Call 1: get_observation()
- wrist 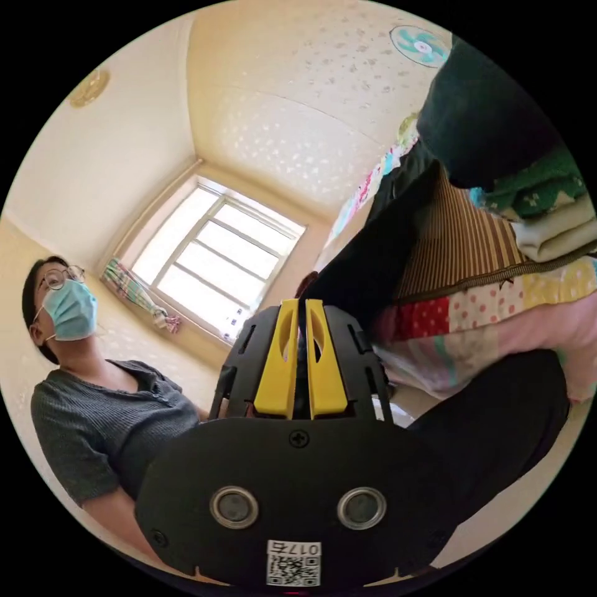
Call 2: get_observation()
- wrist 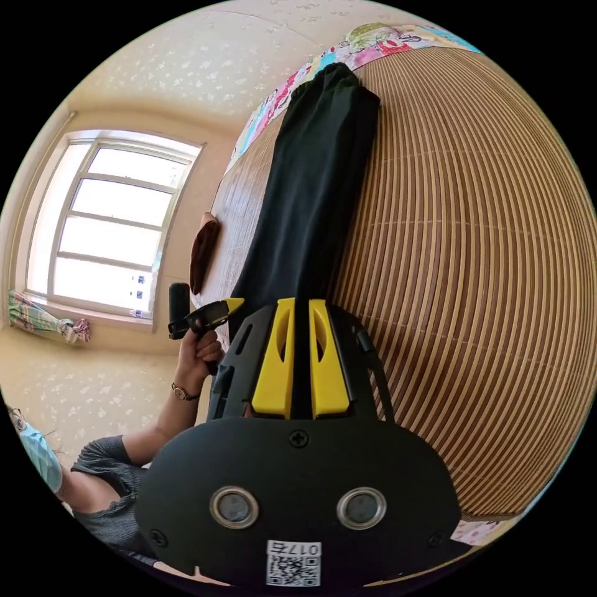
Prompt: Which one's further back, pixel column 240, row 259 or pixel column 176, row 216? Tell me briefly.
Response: I'd go with pixel column 176, row 216.

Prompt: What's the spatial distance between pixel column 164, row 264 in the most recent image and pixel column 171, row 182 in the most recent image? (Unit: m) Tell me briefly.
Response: I get 0.85 meters.

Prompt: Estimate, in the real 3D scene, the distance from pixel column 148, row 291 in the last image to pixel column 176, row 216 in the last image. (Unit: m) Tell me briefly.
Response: Around 0.77 meters, point to point.

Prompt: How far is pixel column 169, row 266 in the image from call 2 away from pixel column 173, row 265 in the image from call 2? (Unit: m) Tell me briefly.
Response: approx 0.04 meters

